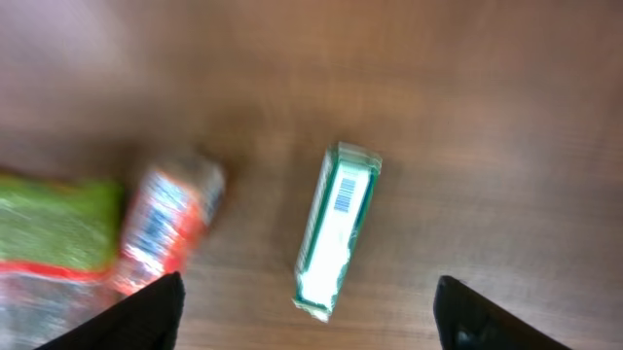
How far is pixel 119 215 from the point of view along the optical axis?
205mm

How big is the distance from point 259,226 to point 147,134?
0.091 meters

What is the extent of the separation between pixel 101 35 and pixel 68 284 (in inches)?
6.18

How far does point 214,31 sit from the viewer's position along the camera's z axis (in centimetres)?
18.2

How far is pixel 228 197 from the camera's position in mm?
206

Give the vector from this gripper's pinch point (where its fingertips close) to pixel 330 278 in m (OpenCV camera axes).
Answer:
(0.013, 0.026, 0.089)

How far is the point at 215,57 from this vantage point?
0.607ft

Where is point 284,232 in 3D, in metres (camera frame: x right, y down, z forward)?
(-0.016, 0.039, 0.212)

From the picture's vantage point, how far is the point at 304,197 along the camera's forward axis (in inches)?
8.08

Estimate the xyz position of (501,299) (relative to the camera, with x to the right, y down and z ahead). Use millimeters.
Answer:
(137, 89, 222)

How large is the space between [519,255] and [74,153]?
0.991 ft

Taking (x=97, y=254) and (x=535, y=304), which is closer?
(x=97, y=254)

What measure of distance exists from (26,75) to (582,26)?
0.327 meters

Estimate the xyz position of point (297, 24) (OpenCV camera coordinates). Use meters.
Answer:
(-0.006, -0.086, 0.180)

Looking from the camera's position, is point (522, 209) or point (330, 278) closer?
point (330, 278)

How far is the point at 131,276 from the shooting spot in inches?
6.39

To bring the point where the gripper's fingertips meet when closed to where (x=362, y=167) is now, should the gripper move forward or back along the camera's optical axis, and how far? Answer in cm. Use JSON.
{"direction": "forward", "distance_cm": 7.3}

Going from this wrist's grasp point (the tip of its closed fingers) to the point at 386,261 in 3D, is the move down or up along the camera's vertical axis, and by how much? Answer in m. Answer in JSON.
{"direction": "down", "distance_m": 0.025}

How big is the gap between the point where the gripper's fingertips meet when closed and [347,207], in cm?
8.3

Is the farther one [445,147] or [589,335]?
[589,335]

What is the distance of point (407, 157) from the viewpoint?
0.197 metres

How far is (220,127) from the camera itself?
19.5 cm

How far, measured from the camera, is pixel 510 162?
19.7 cm

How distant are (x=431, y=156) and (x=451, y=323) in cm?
13.0

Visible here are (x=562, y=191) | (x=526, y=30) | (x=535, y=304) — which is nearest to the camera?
(x=526, y=30)

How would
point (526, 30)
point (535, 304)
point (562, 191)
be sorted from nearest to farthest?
point (526, 30)
point (562, 191)
point (535, 304)
